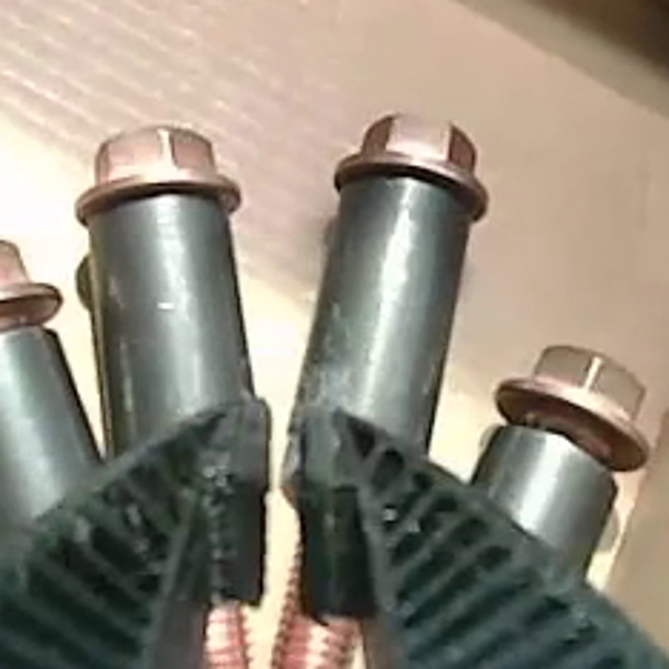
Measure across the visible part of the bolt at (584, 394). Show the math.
Real size ≈ 1.1 cm
Edges: (566, 435), (602, 357)
Size in the image = √((602 - 566)² + (435 - 357)²) = 86 px
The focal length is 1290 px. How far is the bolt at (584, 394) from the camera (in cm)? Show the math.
Distance from the camera = focal length · real size / size in the image = 1290 · 1.1 / 86 = 16.5 cm
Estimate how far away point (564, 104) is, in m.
0.20
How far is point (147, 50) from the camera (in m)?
0.18
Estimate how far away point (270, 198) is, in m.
0.18
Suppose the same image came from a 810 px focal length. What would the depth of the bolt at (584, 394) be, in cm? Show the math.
Distance from the camera = focal length · real size / size in the image = 810 · 1.1 / 86 = 10.4 cm
